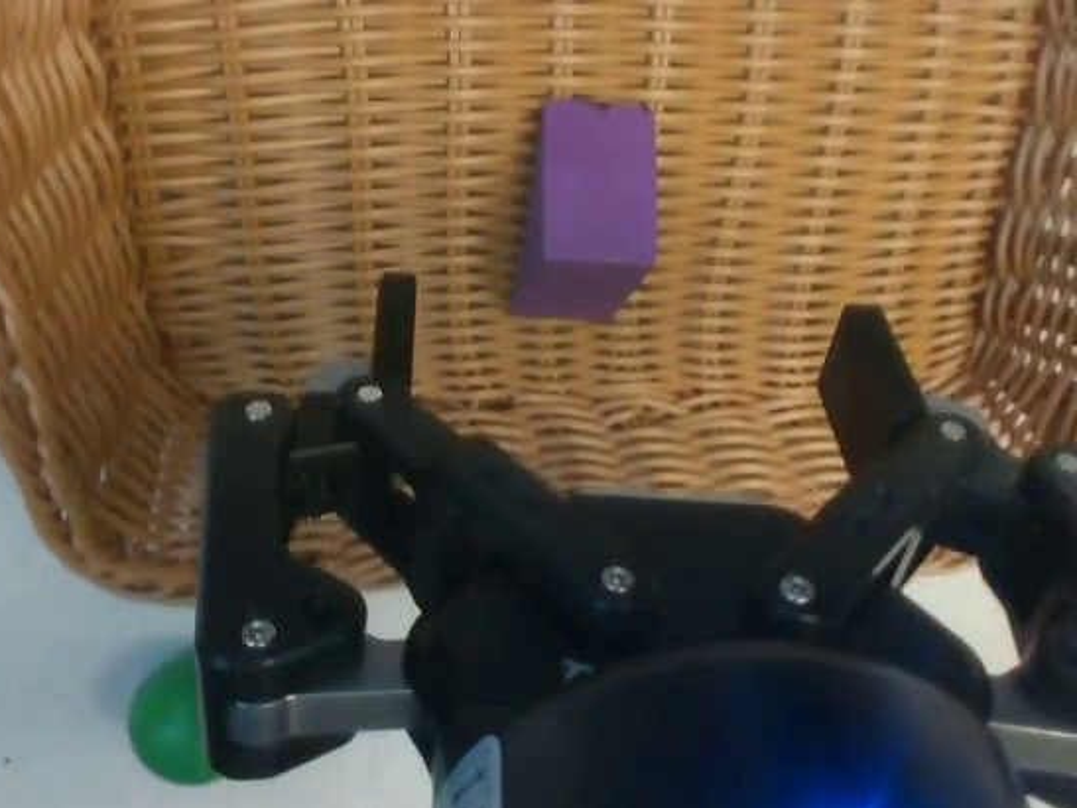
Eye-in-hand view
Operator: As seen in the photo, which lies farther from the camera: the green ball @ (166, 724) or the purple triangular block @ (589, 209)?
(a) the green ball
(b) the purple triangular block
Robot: (a)
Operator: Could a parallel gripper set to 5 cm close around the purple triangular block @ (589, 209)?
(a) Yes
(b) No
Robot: (a)
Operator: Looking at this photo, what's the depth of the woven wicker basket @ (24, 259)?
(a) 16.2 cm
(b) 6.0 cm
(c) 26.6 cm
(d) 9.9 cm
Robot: (c)
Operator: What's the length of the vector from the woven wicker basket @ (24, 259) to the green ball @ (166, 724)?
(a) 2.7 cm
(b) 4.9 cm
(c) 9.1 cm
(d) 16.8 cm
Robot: (d)
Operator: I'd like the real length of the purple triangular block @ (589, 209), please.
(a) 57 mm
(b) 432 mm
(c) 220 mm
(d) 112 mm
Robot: (a)
